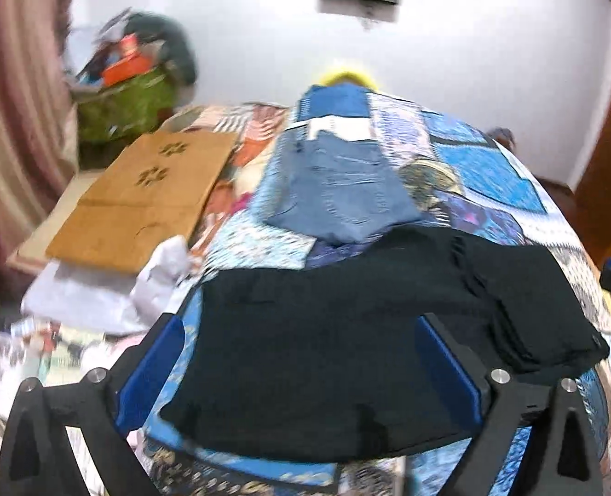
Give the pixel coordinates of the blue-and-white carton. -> I don't see the blue-and-white carton anywhere in the frame.
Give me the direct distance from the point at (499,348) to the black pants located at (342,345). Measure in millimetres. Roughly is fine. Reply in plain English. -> Measured point to point, the point at (499,348) and the black pants located at (342,345) are 137 millimeters apart.
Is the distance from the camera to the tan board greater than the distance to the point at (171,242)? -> yep
